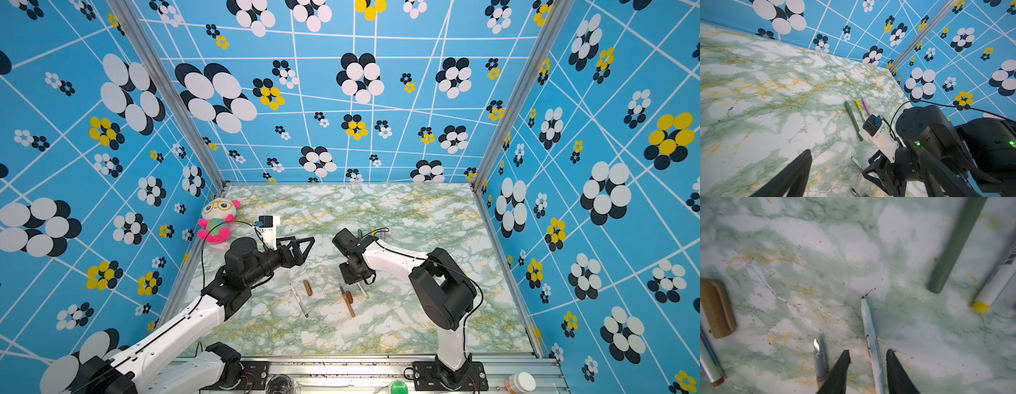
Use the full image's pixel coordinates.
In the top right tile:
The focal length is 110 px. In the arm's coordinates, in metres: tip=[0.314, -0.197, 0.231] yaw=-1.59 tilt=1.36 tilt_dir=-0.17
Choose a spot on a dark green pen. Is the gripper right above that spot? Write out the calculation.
Dark green pen: pixel (853, 121)
Going straight down, the gripper lands at: (801, 195)
Offset right in the picture ≈ 0.093 m
Offset up in the picture ≈ 0.181 m
Picture right, in the arm's axes = (cos(yaw), sin(yaw)) = (cos(-1.59), sin(-1.59)) = (-0.019, -1.000)
Picture up, in the arm's axes = (-sin(yaw), cos(yaw)) = (1.000, -0.019)
Move = offset right × picture right + offset up × picture up = 0.093 × (-0.019, -1.000) + 0.181 × (1.000, -0.019) = (0.179, -0.096) m
Goal = tip + move = (0.314, -0.197) + (0.179, -0.096) = (0.493, -0.293) m
Length of the move = √(0.179² + (-0.096)²) = 0.203 m
Lined up (within 0.02 m)? 0.203 ≥ 0.02, so no
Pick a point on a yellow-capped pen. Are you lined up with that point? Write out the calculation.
Yellow-capped pen: pixel (860, 109)
Going straight down, the gripper lands at: (801, 195)
Offset right in the picture ≈ 0.115 m
Offset up in the picture ≈ 0.237 m
Picture right, in the arm's axes = (cos(yaw), sin(yaw)) = (cos(-1.59), sin(-1.59)) = (-0.019, -1.000)
Picture up, in the arm's axes = (-sin(yaw), cos(yaw)) = (1.000, -0.019)
Move = offset right × picture right + offset up × picture up = 0.115 × (-0.019, -1.000) + 0.237 × (1.000, -0.019) = (0.235, -0.120) m
Goal = tip + move = (0.314, -0.197) + (0.235, -0.120) = (0.549, -0.317) m
Length of the move = √(0.235² + (-0.120)²) = 0.264 m
Lined up (within 0.02 m)? 0.264 ≥ 0.02, so no
